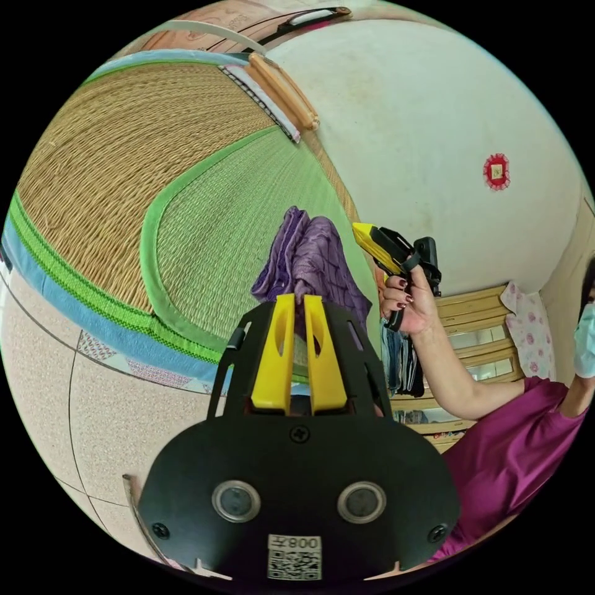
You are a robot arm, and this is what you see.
nearer item, the surface at (x=326, y=423) vs the surface at (x=211, y=336): surface at (x=326, y=423)
the surface at (x=356, y=444) range from camera (cm): 4.4
the surface at (x=315, y=442)–the surface at (x=240, y=444) distance (cm): 2.5
